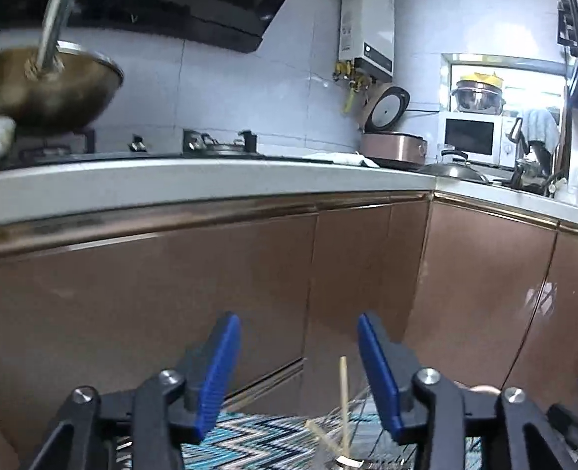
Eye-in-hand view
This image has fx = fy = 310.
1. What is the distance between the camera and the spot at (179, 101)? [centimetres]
The spot at (179, 101) sits about 83.5 cm away.
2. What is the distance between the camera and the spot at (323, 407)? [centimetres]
The spot at (323, 407) sits about 74.4 cm away.
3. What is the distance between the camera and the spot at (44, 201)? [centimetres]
The spot at (44, 201) sits about 21.7 cm away.
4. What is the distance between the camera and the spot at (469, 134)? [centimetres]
The spot at (469, 134) sits about 123.1 cm away.
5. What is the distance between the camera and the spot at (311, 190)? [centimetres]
The spot at (311, 190) sits about 48.0 cm away.
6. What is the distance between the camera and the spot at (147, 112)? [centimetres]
The spot at (147, 112) sits about 77.6 cm away.
